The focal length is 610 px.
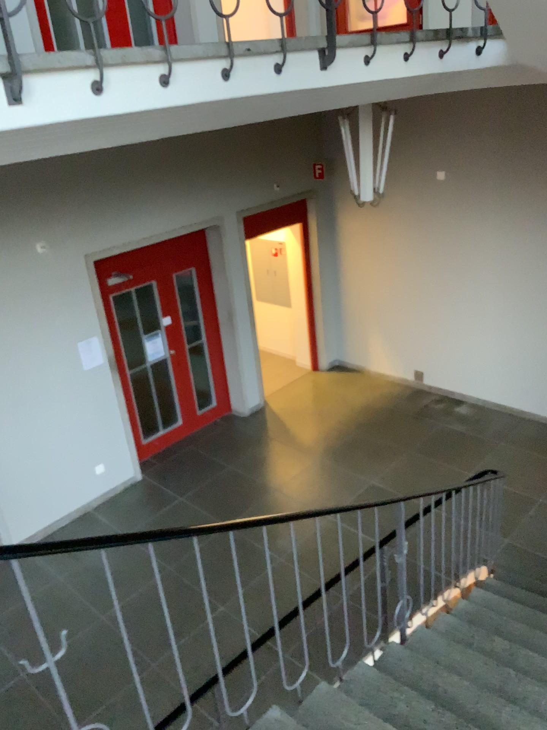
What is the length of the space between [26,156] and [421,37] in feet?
6.87

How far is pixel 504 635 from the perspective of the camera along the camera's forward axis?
3.51 metres

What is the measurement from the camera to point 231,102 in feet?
8.23

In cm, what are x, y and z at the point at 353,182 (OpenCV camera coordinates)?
(65, -141, 493)

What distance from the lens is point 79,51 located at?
198 cm

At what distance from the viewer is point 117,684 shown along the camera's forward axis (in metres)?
4.08

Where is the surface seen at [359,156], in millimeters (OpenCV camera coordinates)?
(680, -1567, 4785)

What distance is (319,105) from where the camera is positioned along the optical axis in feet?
9.96

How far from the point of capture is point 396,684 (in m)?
2.81

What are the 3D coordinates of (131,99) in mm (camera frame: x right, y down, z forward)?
(-503, -916, 2178)

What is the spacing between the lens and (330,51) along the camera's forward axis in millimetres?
2736

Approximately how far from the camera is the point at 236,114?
8.81ft

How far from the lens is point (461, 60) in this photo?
10.6 feet

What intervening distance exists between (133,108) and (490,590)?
373 centimetres
